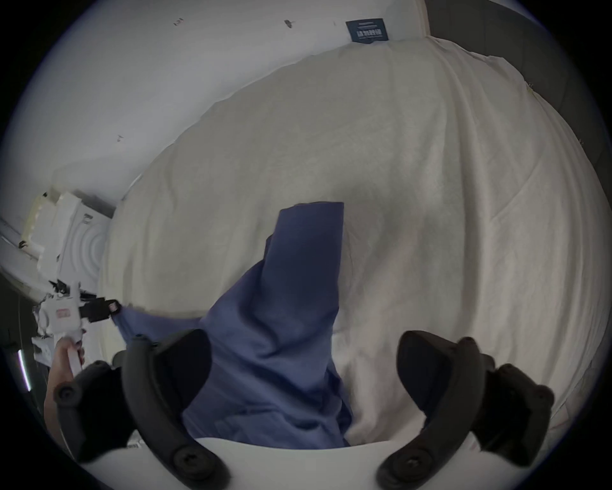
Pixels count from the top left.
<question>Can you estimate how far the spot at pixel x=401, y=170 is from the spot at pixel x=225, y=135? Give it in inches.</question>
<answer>14.6 inches.</answer>
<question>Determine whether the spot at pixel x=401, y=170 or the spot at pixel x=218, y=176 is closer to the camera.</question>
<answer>The spot at pixel x=401, y=170.</answer>
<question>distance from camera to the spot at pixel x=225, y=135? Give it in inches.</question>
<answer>13.1 inches.</answer>
